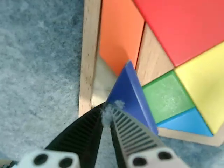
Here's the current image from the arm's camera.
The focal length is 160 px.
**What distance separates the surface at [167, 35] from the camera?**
Its depth is about 95 mm.

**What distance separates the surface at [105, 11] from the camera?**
Its depth is about 95 mm.

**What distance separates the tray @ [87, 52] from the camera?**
Its depth is about 106 mm.

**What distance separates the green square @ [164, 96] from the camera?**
Its depth is about 113 mm.

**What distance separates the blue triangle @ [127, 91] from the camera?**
Its depth is about 109 mm.

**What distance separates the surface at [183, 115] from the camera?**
Its depth is about 120 mm.

